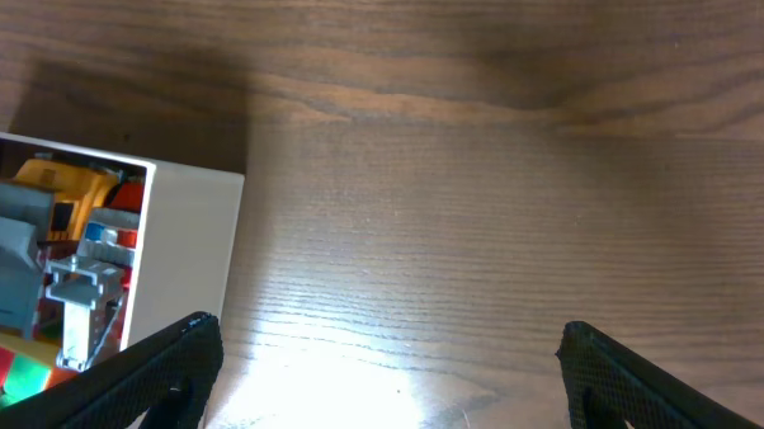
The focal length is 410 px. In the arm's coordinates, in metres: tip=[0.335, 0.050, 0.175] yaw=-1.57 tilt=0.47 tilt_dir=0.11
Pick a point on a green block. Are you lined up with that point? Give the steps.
Green block: at (28, 376)
Where the gripper would land: (403, 261)
Error right in the picture: about -0.219 m
Error up in the picture: about -0.065 m
Picture right, in the arm's axes = (cos(yaw), sin(yaw)) = (cos(-1.57), sin(-1.57)) = (0.001, -1.000)
Picture up, in the arm's axes = (-sin(yaw), cos(yaw)) = (1.000, 0.001)
Move = error right * picture right + error up * picture up = -0.219 * (0.001, -1.000) + (-0.065) * (1.000, 0.001) = (-0.065, 0.219) m
Goal = tip + move = (0.335, 0.050) + (-0.065, 0.219) = (0.270, 0.269) m
Distance to move = sqrt((-0.065)^2 + 0.219^2) = 0.228 m
Lined up (within 0.02 m)? 0.228 >= 0.02, so no
